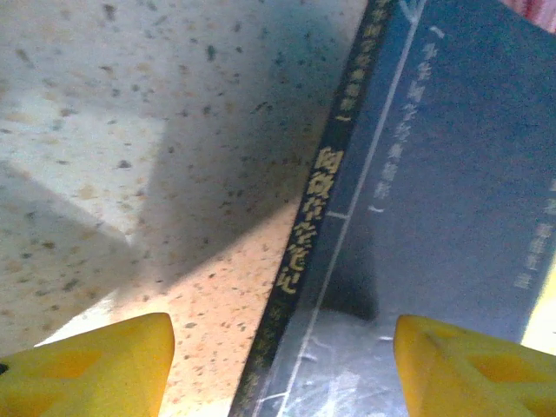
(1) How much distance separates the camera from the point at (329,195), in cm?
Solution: Roughly 7.9 cm.
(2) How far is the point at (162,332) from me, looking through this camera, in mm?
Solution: Roughly 86 mm.
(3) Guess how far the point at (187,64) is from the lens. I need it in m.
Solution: Roughly 0.092 m.
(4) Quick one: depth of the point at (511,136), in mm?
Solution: Roughly 98 mm.
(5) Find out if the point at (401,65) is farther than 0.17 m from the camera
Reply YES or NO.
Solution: NO.
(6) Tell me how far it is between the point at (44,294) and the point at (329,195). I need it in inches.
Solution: Roughly 3.0 in.
